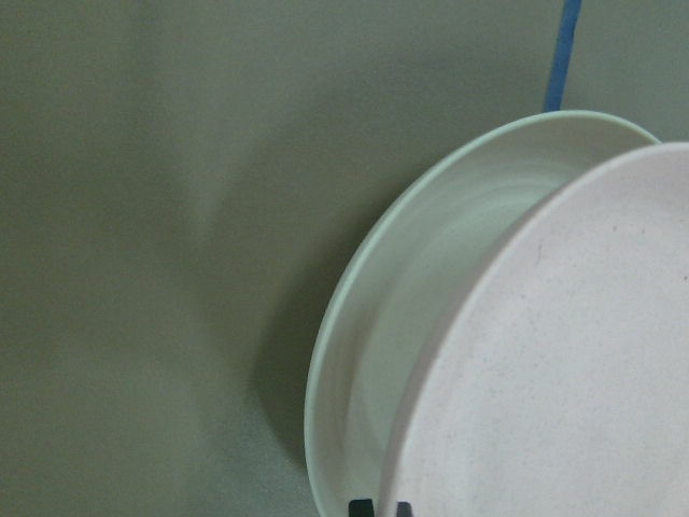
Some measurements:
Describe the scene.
Two pale, round dishes sit toward the right side of the view, with a pinkish-white one overlapping a greenish-white one. They are over a plain grey-beige surface with soft shadows. A thin blue line runs down from the top edge.
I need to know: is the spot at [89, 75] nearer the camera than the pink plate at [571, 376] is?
yes
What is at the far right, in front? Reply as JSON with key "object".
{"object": "pinkish-white plate"}
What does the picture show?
A close view of two pale dishes, one partly covering the other, over a plain grey-beige surface with a blue line near the top.
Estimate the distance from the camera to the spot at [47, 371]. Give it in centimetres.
The estimated depth of the spot at [47, 371] from the camera is 16.6 centimetres.
